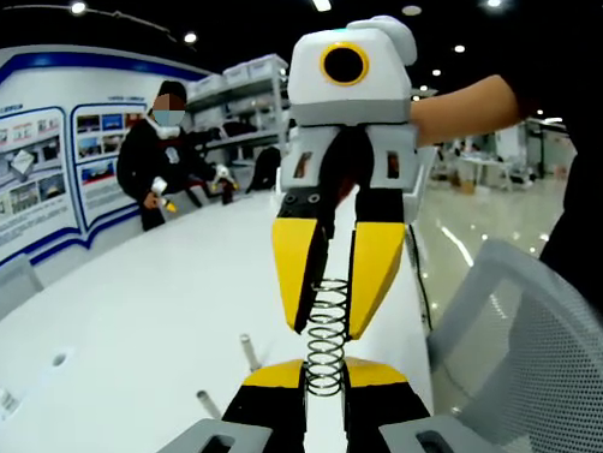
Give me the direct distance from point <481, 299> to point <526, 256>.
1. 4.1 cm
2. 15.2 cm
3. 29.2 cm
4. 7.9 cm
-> 4
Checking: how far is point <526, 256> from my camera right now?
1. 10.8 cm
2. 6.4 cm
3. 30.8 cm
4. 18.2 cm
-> 4
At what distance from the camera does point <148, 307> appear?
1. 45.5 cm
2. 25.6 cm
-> 1
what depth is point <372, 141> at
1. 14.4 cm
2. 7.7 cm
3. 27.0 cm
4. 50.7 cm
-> 1
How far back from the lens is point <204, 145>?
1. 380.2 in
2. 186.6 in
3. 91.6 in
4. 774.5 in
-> 3
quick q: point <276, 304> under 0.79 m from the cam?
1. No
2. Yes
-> 2
